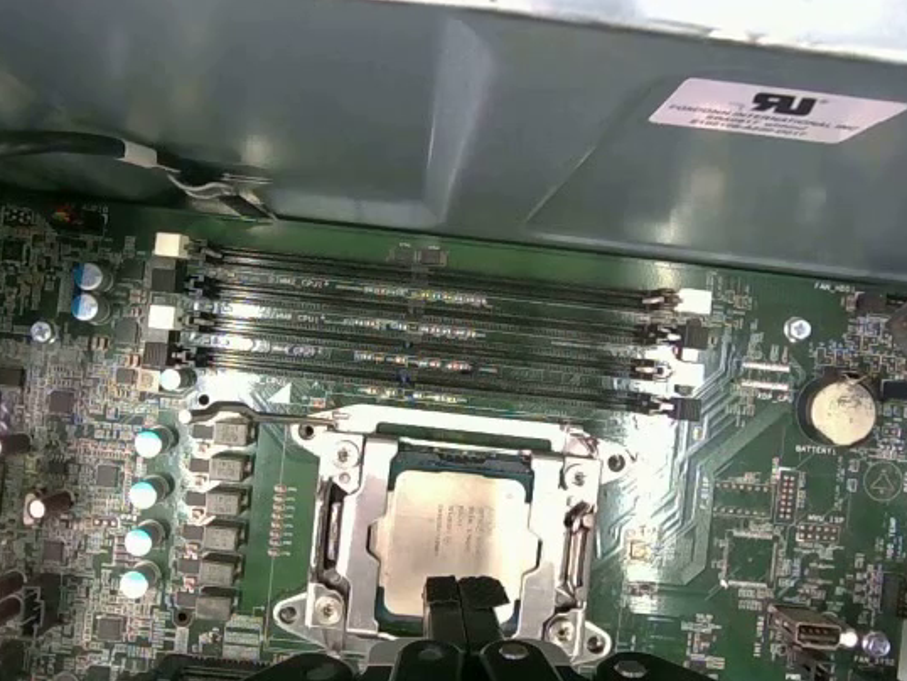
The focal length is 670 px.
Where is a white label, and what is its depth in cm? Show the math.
Position in the image: (703, 103)
Opposite edges: (667, 99), (876, 124)
Size in pixels = sqrt((876 - 667)^2 + (124 - 99)^2) = 210 px
True size: about 3.0 cm
Depth = focal length * true size / size in pixels = 670 * 3.0 / 210 = 9.6 cm
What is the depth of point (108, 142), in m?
0.150
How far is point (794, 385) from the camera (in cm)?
20.5
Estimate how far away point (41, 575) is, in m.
0.199
